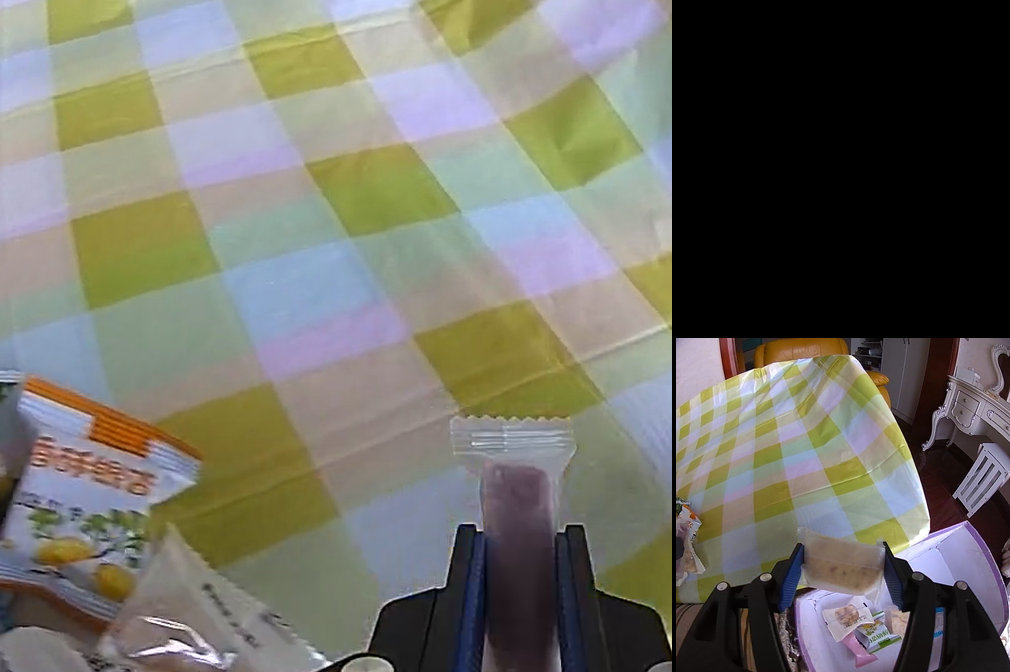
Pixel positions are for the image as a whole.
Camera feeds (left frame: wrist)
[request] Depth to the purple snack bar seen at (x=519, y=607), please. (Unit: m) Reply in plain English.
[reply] The estimated depth of the purple snack bar seen at (x=519, y=607) from the camera is 0.108m.
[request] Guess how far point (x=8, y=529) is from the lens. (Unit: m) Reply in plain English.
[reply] From the lens, point (x=8, y=529) is about 0.161m away.
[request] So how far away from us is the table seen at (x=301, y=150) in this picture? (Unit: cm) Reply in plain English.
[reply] The table seen at (x=301, y=150) lies at roughly 32.2cm from the camera.
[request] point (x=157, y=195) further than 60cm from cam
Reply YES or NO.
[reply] NO
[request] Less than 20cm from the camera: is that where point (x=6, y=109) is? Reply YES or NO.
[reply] NO
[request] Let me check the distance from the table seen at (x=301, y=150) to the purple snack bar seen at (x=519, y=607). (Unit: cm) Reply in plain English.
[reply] As the crow flies, the table seen at (x=301, y=150) to the purple snack bar seen at (x=519, y=607) is 25.9cm.
